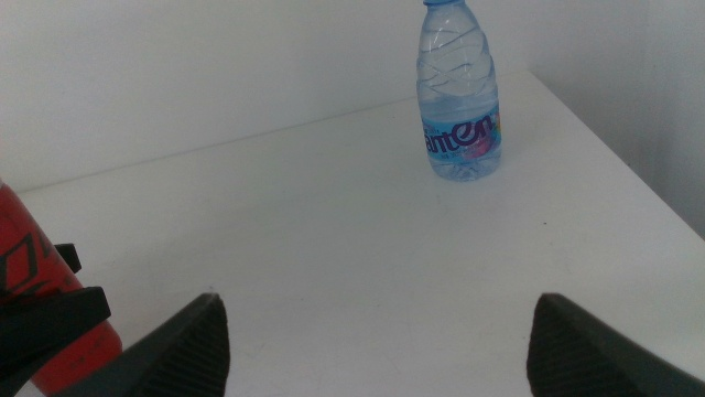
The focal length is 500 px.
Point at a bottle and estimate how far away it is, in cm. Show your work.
Pixel: (456, 83)
Edges: (418, 92), (496, 86)
Apparent size = sqrt((496 - 418)^2 + (92 - 86)^2) = 78 px
Actual size: about 6.3 cm
Distance from the camera = focal length * actual size / apparent size = 500 * 6.3 / 78 = 40.4 cm
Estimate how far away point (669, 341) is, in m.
0.27
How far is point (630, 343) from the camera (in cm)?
9.1
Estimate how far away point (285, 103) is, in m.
0.61
